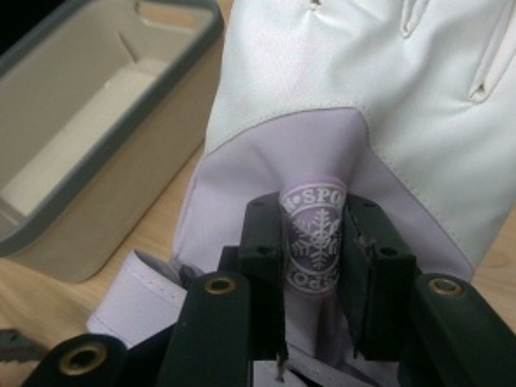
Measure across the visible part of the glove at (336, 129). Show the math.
True size ≈ 9.4 cm
Edges: (223, 74), (508, 213)
Size in pixels = √((508 - 223)² + (213 - 74)²) = 317 px
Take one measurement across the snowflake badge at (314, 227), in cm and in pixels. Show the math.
True size ≈ 2.8 cm
Edges: (311, 182), (319, 294)
Size in pixels = √((319 - 311)² + (294 - 182)²) = 112 px
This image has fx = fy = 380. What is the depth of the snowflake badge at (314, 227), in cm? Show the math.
Depth = focal length · true size / size in pixels = 380 · 2.8 / 112 = 9.5 cm
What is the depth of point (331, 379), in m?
0.083
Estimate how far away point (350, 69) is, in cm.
9.1
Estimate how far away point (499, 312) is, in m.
0.230
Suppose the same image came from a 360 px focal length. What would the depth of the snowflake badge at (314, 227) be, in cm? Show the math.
Depth = focal length · true size / size in pixels = 360 · 2.8 / 112 = 9.0 cm
